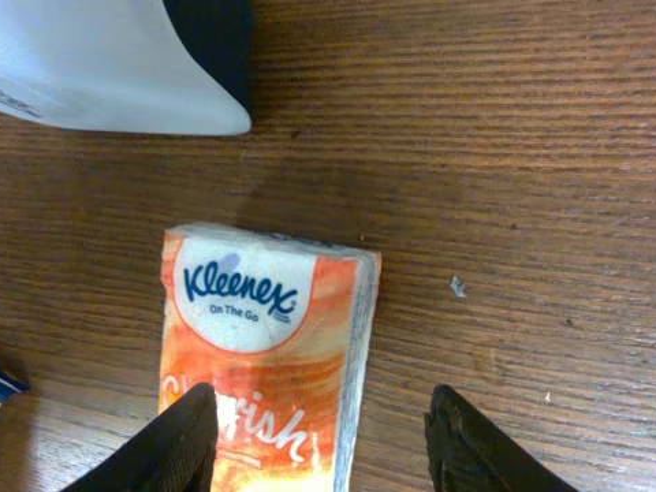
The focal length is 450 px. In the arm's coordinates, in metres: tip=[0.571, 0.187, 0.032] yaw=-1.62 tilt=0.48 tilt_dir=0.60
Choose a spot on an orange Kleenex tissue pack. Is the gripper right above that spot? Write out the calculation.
Orange Kleenex tissue pack: at (271, 293)
Going straight down, the gripper lands at: (324, 400)
Gap right in the image ≈ -0.012 m
Gap up in the image ≈ 0.023 m
Image right, in the arm's axes = (cos(yaw), sin(yaw)) = (cos(-1.62), sin(-1.62)) = (-0.049, -0.999)
Image up, in the arm's axes = (-sin(yaw), cos(yaw)) = (0.999, -0.049)
Move = gap right * image right + gap up * image up = -0.012 * (-0.049, -0.999) + 0.023 * (0.999, -0.049) = (0.024, 0.011) m
Goal = tip + move = (0.571, 0.187) + (0.024, 0.011) = (0.595, 0.198) m
Distance to move = sqrt(0.024^2 + 0.011^2) = 0.026 m
Lined up (within 0.02 m)? 0.026 >= 0.02, so no
